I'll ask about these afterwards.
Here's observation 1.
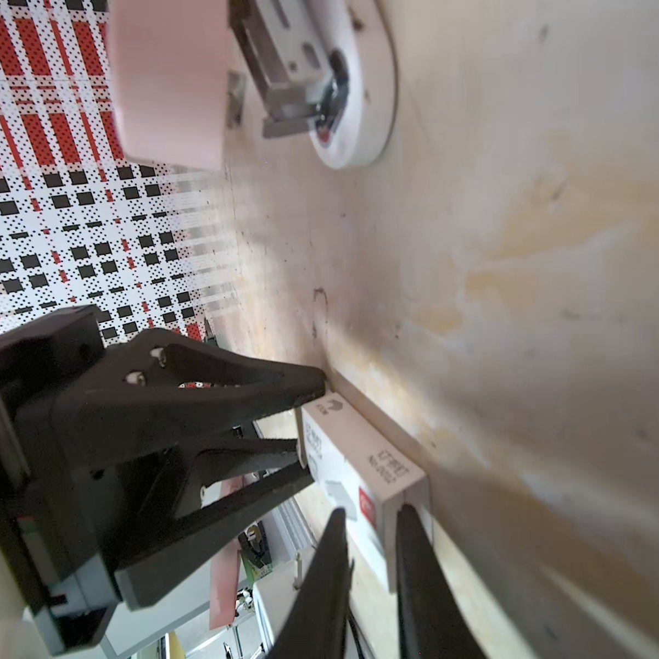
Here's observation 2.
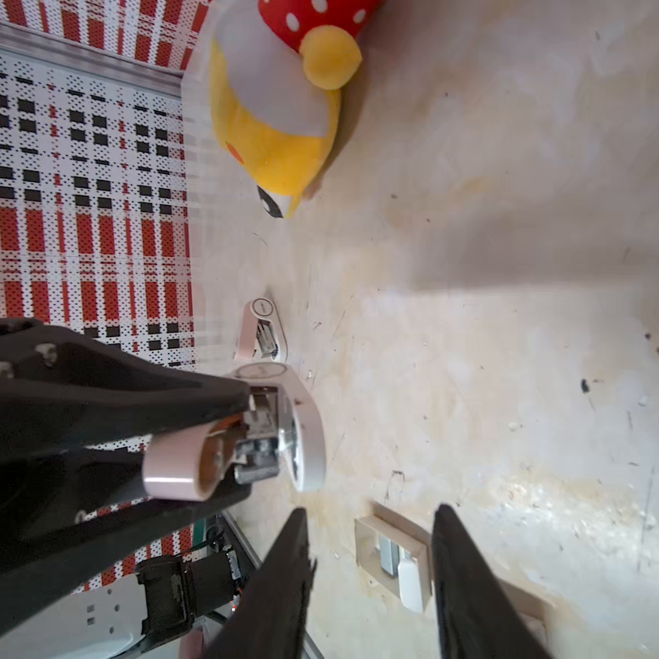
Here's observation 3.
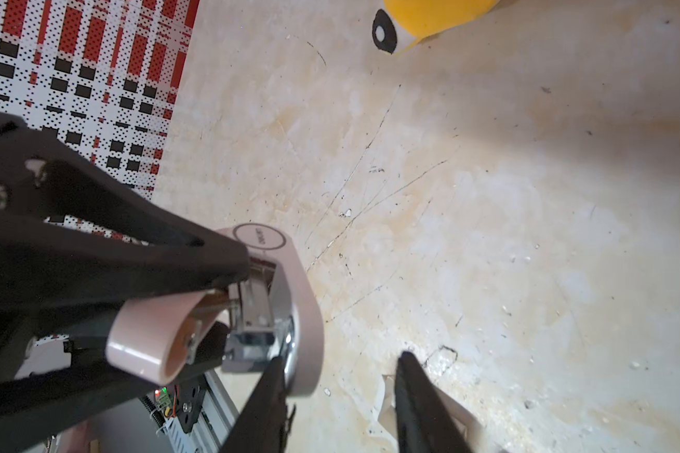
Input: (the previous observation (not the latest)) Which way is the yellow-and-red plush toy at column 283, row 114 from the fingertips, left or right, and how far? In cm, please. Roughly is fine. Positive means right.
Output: -5
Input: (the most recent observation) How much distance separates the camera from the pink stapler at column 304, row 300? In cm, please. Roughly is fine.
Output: 11
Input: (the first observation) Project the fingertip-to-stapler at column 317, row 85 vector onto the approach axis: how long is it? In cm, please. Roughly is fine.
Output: 2
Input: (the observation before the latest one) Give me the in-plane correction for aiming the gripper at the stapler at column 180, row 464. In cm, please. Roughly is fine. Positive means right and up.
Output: -5, 1
